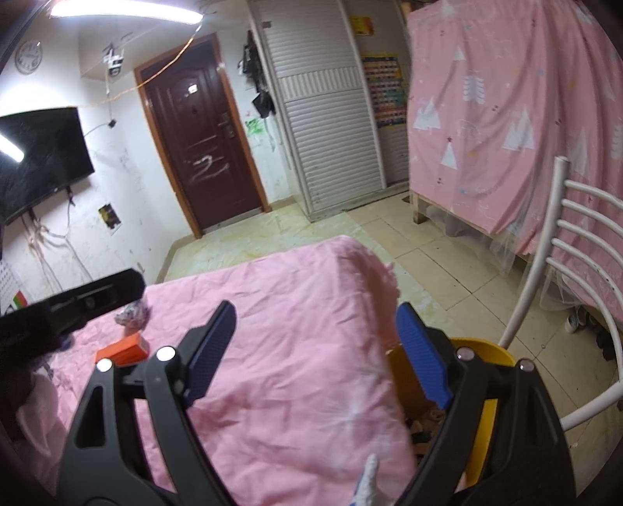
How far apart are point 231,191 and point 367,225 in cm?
144.1

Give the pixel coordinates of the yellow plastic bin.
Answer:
(483, 350)

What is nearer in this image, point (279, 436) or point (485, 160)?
point (279, 436)

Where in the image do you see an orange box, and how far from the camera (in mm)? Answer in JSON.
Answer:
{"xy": [124, 351], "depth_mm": 199}

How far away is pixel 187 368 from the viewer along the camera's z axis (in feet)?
0.207

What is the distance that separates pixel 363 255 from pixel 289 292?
120mm

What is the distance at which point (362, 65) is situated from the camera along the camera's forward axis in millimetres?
1509

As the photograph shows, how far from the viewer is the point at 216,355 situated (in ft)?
0.270

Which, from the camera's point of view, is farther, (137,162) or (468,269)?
(137,162)

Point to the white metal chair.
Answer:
(548, 240)

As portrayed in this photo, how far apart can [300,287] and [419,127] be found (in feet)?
4.635

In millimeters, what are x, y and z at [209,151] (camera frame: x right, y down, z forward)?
(-1063, -934, 2101)

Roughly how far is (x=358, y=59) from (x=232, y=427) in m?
2.147

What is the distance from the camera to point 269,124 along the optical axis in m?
1.916

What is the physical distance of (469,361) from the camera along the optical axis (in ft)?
0.210

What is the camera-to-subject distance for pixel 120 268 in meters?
1.283

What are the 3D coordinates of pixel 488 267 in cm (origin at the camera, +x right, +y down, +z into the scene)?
(99.2, 12.7, 111.4)

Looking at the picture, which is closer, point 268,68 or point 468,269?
point 468,269

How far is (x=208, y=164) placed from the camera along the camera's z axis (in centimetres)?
215.5

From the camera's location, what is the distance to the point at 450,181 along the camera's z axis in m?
1.160
